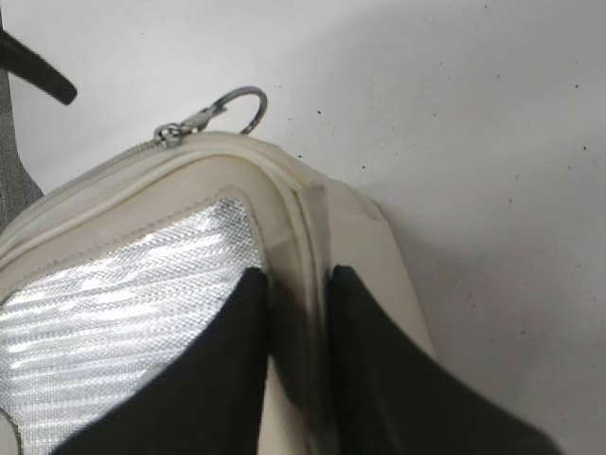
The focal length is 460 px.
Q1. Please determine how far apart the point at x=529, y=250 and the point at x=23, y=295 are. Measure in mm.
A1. 208

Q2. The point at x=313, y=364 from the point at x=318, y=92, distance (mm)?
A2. 190

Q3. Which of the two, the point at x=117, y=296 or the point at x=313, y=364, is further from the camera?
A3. point at x=117, y=296

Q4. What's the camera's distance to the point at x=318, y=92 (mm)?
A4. 265

